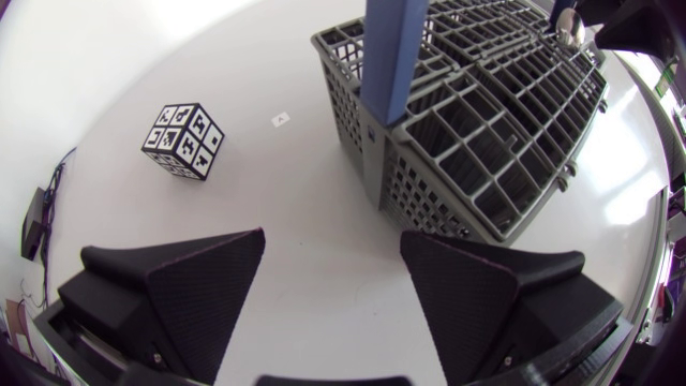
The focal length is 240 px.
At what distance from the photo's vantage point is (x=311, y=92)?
0.887 ft

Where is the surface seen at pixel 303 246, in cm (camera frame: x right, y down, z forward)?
(-2.4, 5.9, 19.5)

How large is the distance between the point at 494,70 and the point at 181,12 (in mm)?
565

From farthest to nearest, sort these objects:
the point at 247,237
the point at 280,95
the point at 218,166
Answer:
the point at 280,95 → the point at 218,166 → the point at 247,237

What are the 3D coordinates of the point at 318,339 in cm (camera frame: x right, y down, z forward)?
(-1.1, 12.9, 16.0)

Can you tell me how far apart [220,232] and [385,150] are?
0.18 meters

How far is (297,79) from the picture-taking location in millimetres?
284

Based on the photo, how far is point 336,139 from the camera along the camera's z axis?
23.7 cm

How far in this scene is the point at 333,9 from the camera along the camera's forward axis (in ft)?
1.20

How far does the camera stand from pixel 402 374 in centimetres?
13.6

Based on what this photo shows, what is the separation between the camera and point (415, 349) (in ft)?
0.48

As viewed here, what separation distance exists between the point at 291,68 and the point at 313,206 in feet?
0.64

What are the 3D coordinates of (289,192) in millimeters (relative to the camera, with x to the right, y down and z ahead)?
(-39, 16, 218)

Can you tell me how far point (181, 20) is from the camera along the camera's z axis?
0.37m

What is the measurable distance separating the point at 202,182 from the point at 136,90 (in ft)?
1.20

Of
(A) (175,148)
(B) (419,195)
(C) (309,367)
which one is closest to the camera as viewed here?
(B) (419,195)

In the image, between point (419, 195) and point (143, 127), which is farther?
point (143, 127)

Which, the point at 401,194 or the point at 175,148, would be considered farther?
the point at 175,148

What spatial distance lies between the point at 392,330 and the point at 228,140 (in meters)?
0.25

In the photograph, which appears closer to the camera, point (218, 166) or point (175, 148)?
point (175, 148)

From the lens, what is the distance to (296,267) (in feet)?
0.62

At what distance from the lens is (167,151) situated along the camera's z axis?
188 mm

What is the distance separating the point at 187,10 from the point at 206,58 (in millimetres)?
169
